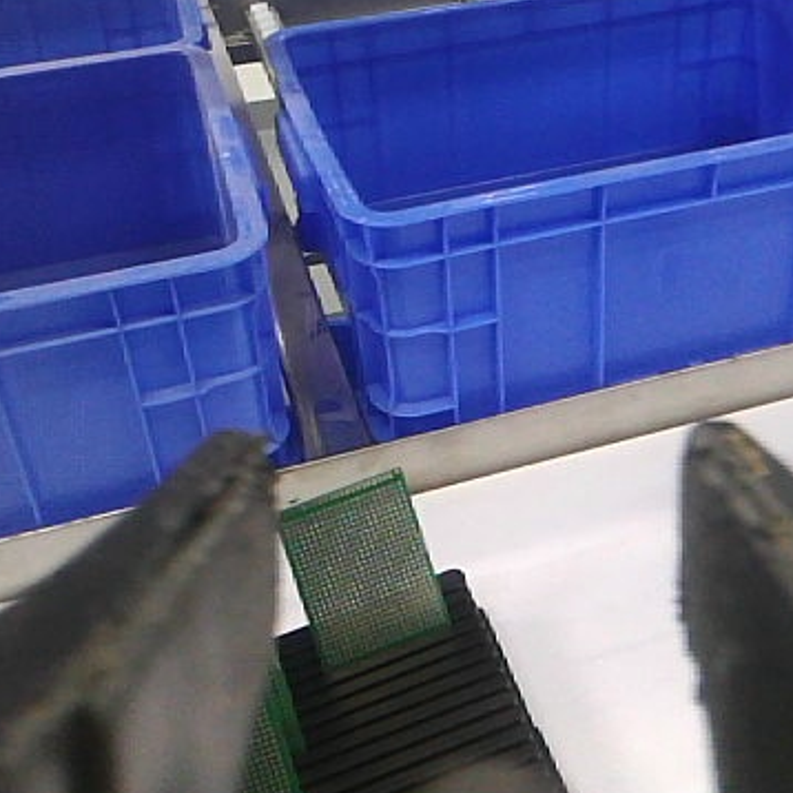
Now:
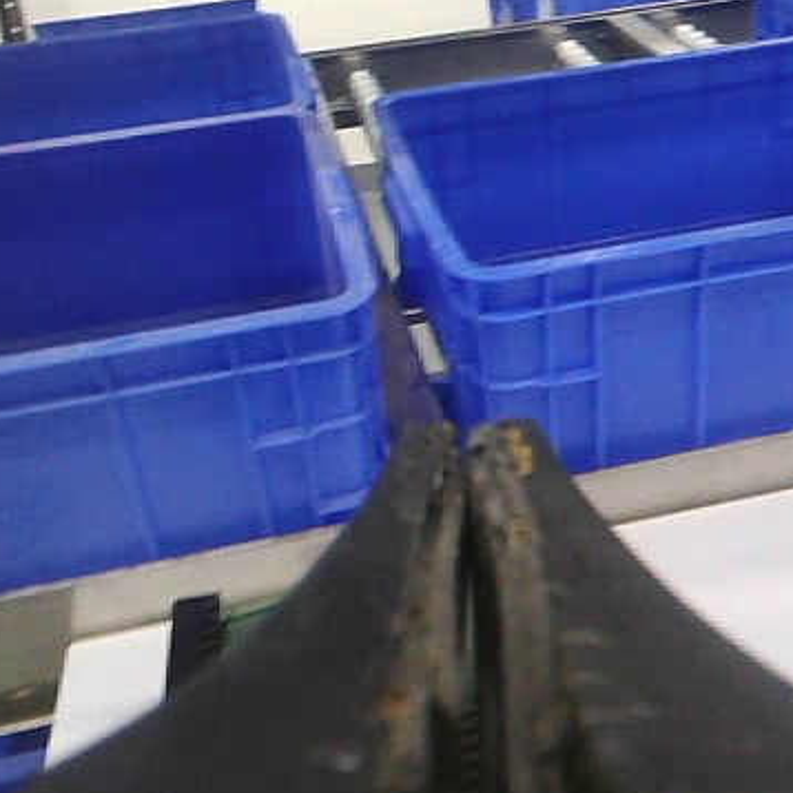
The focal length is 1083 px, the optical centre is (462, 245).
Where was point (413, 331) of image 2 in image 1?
[313, 273]
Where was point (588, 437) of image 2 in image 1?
[488, 381]
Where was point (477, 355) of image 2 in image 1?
[375, 302]
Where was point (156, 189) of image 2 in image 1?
[36, 133]
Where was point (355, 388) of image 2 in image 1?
[248, 341]
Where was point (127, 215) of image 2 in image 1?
[6, 162]
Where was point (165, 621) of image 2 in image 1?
hidden
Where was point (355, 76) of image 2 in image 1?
[254, 9]
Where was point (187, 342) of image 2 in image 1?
[64, 298]
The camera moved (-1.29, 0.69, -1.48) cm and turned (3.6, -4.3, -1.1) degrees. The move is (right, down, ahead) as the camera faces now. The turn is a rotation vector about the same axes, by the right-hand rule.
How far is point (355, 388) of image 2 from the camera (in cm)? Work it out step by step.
In image 1: (248, 341)
Lens distortion: small
With the camera's turn undone = (248, 341) rotated by (-3.6, 4.3, 1.1) degrees = (328, 405)
Parallax in x = 328 − 355 = -27 px
Pixels from centre = 328 − 462 = -134 px
Depth = (focal length × move right − pixels from centre × move ahead) / parallax = (1083 × (-1.29) − (-134) × (-1.48)) / (-27) = (-1397.07 − 198.32) / (-27) = -1595.39 / (-27) = 59.1 cm
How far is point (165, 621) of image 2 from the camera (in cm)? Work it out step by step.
In image 1: hidden, so can't triangulate
Depth ≈ 62.0 cm
